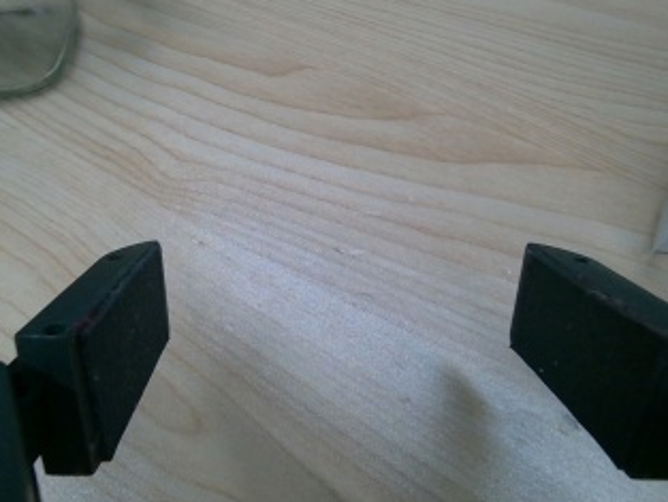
Distance of point (310, 471) from the lens? [cm] Reply in plain English.
Measured from the camera, point (310, 471) is 10.2 centimeters away.
Depth of point (188, 77) from the viewer? [cm] Reply in plain English.
Point (188, 77) sits 17.7 centimeters from the camera.
Give me the range from the camera to point (425, 483). [cm] Reply in plain English.
The range from the camera to point (425, 483) is 10.2 centimeters.
